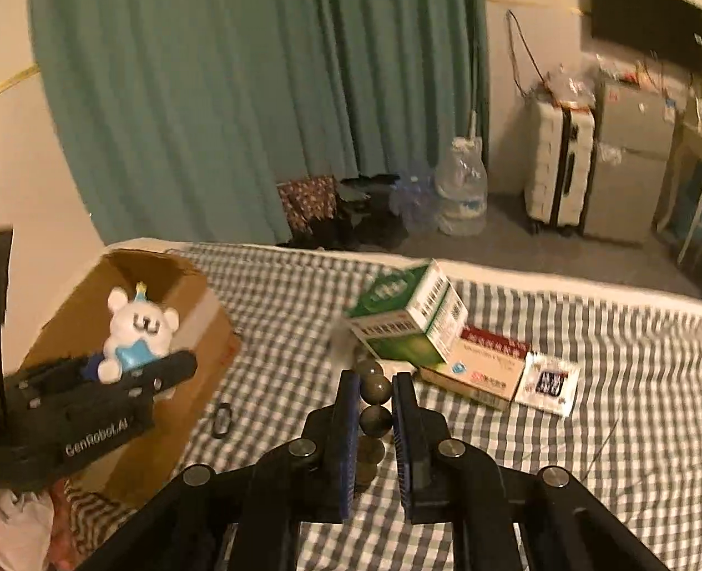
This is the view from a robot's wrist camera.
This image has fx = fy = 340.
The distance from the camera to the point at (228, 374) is 0.41 metres.
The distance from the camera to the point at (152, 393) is 0.16 metres.
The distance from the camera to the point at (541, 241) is 1.43 metres.
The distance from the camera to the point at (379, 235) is 1.55 metres.
